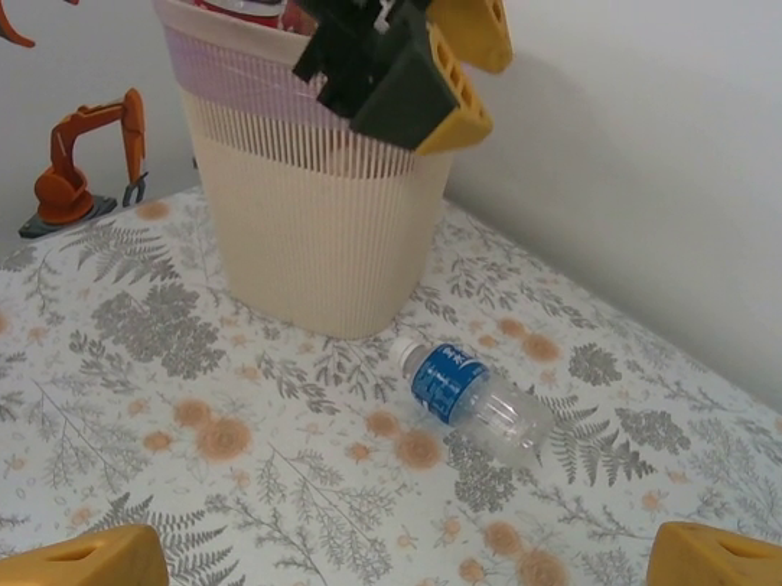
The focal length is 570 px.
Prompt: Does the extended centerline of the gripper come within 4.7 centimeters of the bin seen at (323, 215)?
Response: no

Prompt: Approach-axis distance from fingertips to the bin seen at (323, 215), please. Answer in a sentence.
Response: The approach depth from the fingertips to the bin seen at (323, 215) is about 41.1 centimeters.

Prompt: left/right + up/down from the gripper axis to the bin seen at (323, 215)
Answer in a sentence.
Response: The in-plane displacement from the gripper axis to the bin seen at (323, 215) amounts to 6.8 centimeters to the left and 4.2 centimeters down.

